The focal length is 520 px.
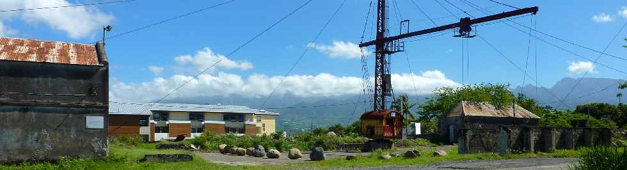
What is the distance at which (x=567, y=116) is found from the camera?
60.2m

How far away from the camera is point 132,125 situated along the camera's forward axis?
5331 centimetres

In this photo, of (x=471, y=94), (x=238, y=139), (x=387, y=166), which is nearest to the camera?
(x=387, y=166)

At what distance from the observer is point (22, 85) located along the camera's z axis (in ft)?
72.0

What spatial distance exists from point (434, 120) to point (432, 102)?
9.20 ft

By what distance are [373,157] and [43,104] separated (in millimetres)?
15926

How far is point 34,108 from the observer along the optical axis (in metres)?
22.1

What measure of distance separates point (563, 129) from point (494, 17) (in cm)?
1461

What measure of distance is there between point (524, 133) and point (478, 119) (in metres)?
17.4

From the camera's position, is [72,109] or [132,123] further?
[132,123]

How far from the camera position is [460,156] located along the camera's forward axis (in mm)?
27453

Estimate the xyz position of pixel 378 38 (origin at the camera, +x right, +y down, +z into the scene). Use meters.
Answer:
(6.99, -5.06, 56.00)

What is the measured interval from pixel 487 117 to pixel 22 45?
39.2 metres

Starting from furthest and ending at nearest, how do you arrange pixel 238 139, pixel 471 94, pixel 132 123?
1. pixel 471 94
2. pixel 132 123
3. pixel 238 139

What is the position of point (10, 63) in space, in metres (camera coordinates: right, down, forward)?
(-12.67, -0.90, 21.75)

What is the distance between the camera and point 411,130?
6738 centimetres

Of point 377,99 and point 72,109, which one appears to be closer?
point 72,109

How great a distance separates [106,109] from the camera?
77.1 feet

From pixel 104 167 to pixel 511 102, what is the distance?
47.5 metres

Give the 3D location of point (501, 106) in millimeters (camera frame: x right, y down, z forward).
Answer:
(19411, 2208, 53594)

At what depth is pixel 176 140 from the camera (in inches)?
1812

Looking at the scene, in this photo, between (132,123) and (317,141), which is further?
(132,123)

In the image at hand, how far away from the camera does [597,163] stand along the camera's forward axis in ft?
47.3
